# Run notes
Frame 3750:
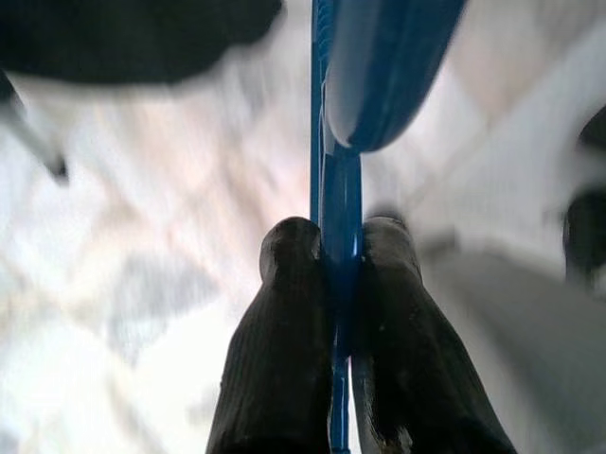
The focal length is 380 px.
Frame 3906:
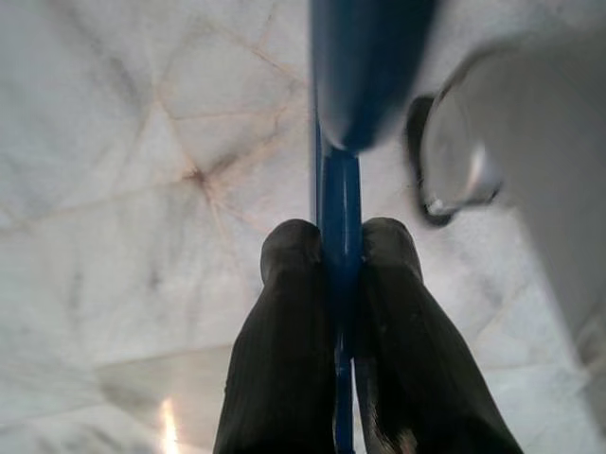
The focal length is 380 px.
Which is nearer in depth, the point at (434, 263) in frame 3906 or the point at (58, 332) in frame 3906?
Going with the point at (434, 263) in frame 3906.
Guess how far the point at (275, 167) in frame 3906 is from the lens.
The camera is 58.9 cm from the point at (275, 167) in frame 3906.
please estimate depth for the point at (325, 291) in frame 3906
Maybe 7.8 cm.
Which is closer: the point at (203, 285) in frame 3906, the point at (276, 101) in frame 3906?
The point at (276, 101) in frame 3906 is nearer the lens.
